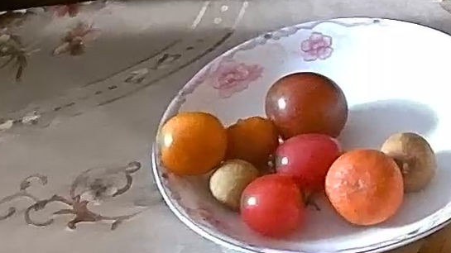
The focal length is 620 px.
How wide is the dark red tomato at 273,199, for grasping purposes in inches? 1.1
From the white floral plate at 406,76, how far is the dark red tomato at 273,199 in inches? 4.9
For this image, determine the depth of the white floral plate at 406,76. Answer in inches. 13.7
